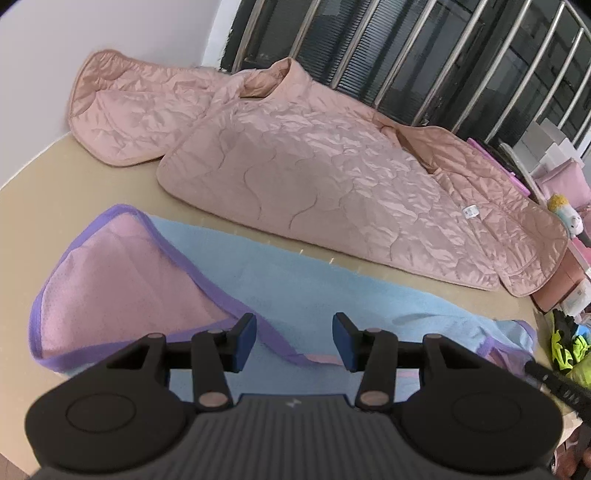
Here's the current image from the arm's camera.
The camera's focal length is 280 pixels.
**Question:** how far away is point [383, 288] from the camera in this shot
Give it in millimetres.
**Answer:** It's roughly 260 millimetres from the lens.

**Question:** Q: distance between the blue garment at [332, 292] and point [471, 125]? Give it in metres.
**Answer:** Looks like 0.825 metres.

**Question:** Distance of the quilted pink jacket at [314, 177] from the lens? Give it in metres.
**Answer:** About 0.351 metres.

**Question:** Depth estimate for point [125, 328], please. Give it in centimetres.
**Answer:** Looks like 15.3 centimetres.

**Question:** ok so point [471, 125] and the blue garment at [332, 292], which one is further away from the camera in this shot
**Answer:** It's point [471, 125].

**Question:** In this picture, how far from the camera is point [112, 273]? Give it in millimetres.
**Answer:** The depth is 174 millimetres.

